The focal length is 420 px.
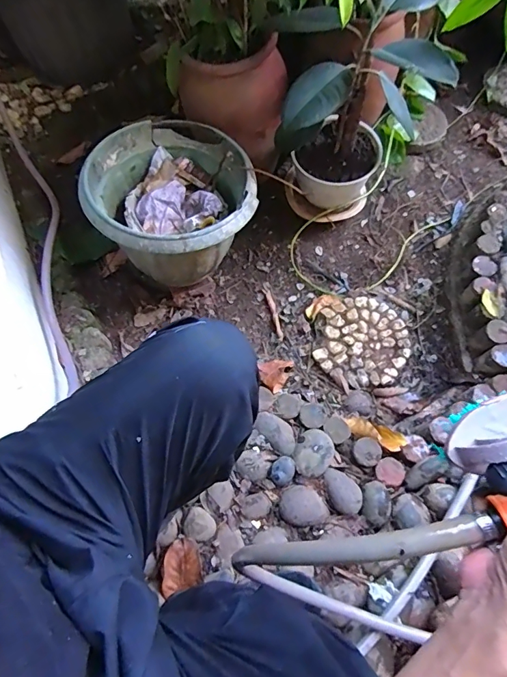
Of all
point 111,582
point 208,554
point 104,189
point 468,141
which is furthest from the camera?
point 468,141

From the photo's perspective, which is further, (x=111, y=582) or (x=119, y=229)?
(x=119, y=229)

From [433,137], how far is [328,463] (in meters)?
1.110

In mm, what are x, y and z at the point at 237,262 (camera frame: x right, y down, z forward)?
(-47, -221, 1219)

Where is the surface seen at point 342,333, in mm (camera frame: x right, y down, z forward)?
(228, -13, 1076)

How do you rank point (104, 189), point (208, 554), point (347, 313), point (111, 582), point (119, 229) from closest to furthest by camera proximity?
1. point (111, 582)
2. point (208, 554)
3. point (119, 229)
4. point (104, 189)
5. point (347, 313)

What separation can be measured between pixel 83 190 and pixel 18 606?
2.743 ft

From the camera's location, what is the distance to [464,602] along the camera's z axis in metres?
0.277

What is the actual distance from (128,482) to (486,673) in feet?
1.030

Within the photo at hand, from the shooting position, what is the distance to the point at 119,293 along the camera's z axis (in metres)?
1.123

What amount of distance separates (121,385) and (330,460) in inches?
21.41

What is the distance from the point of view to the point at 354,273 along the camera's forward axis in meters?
1.192

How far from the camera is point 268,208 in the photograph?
127.0 cm

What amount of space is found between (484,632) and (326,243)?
108.2 centimetres

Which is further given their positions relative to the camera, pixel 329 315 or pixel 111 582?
pixel 329 315

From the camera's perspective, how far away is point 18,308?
85.2 centimetres

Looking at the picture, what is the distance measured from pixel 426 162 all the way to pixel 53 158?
118.0cm

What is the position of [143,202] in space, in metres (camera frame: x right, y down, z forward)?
(-0.264, -0.325, 1.006)

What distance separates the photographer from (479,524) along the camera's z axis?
30.1 centimetres

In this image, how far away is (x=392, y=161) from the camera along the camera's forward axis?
130.7 cm

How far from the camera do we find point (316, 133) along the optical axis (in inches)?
42.60

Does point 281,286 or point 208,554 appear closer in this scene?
point 208,554

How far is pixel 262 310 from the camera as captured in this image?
1.149 meters
